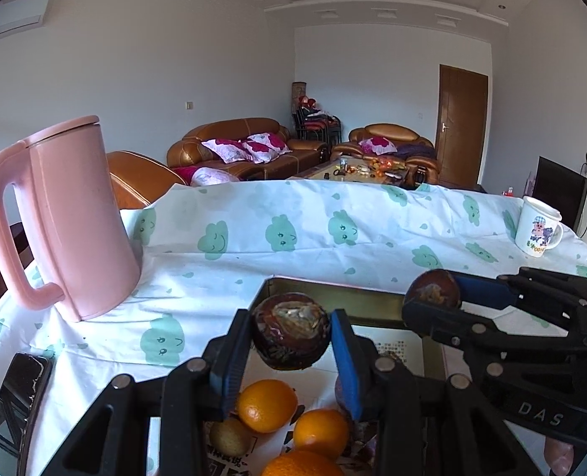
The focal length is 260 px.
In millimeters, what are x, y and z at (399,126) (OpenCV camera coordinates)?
(1669, -1783, 3538)

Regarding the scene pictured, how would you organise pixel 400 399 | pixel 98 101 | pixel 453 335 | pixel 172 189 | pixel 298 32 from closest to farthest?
pixel 400 399 → pixel 453 335 → pixel 172 189 → pixel 98 101 → pixel 298 32

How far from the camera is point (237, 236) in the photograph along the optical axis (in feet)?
1.16

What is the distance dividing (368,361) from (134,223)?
0.39m

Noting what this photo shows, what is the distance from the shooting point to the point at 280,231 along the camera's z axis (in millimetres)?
370

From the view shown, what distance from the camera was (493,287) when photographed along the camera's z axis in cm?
11.8

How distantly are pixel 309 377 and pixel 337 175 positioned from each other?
1902mm

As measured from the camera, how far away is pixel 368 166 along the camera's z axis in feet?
7.12

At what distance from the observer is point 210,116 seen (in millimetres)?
2745

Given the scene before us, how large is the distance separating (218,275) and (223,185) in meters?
0.18

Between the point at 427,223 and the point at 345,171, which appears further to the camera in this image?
the point at 345,171

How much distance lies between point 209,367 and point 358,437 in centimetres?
10.8

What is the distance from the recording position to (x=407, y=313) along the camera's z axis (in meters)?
0.13

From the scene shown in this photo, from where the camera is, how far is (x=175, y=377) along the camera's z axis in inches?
2.57

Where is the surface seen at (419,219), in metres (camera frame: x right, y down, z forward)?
(0.213, -0.034, 0.396)

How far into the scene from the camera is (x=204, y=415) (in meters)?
0.06

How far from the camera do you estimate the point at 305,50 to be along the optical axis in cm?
383.9

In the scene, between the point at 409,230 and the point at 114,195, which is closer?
the point at 114,195

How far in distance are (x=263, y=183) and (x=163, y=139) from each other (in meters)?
2.44

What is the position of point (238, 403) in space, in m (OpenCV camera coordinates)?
(-0.034, 0.102, 0.133)

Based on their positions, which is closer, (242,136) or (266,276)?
(266,276)

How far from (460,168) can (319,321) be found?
4631 mm

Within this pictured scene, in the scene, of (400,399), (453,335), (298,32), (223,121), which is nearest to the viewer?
(400,399)
